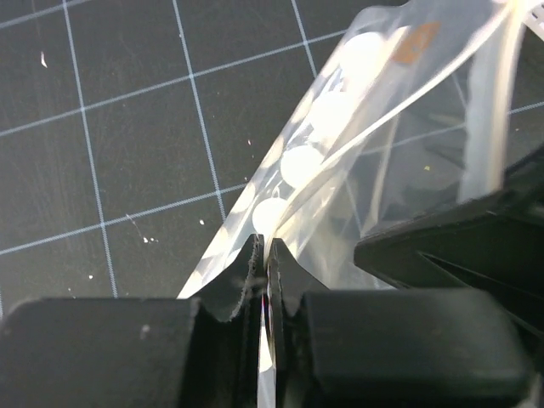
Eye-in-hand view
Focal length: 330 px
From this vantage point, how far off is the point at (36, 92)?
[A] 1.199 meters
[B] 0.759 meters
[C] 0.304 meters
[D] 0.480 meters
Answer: C
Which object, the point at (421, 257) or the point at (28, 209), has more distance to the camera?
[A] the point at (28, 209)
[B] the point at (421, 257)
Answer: A
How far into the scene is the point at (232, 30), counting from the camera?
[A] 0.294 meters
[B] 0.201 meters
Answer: A
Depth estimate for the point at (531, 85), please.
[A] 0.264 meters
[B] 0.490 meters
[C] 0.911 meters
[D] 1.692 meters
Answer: A
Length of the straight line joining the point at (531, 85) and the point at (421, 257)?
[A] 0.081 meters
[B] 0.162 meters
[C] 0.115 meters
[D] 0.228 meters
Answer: D
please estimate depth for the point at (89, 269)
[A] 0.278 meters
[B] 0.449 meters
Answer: A
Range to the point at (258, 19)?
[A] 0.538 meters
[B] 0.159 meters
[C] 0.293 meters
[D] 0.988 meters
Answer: C
